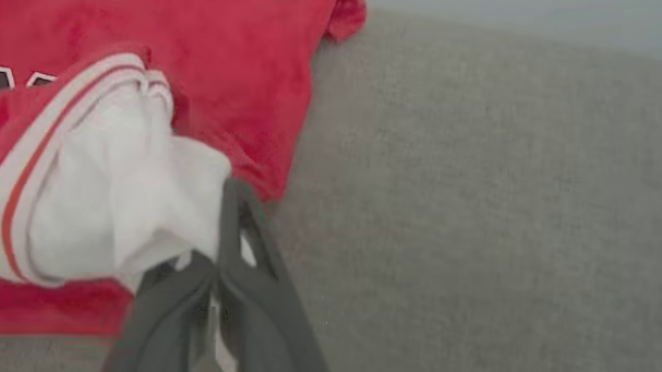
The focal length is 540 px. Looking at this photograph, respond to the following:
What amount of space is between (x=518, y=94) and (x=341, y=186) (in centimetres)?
10.3

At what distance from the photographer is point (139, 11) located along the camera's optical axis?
0.939 feet

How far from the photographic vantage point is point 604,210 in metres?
0.255

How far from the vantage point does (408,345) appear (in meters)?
0.219

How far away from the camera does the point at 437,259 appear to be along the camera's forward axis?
0.236m

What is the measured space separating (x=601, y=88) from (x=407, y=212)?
12.2 centimetres

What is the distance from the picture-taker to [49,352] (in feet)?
0.664

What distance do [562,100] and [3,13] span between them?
0.304 m

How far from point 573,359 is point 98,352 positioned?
17.1cm

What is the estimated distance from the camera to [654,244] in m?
0.250

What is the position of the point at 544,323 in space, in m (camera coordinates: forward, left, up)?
(0.229, -0.075, -0.048)

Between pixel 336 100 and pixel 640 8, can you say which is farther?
pixel 640 8

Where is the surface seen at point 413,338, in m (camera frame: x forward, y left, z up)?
(0.220, -0.028, -0.055)

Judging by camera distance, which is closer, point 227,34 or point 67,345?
point 67,345

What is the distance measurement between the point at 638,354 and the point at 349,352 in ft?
0.330

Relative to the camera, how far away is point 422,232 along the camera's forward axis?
0.241 metres

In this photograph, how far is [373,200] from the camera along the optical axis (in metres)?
0.245

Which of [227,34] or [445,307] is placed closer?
[445,307]

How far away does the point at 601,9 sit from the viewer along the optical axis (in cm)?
43.6

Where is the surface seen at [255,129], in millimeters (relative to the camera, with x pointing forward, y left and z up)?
(255, 35, 26)

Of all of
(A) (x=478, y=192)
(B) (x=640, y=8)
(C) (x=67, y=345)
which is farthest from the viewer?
(B) (x=640, y=8)

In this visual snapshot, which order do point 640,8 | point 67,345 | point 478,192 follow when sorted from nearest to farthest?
point 67,345 → point 478,192 → point 640,8

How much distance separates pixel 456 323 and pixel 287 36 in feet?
0.509
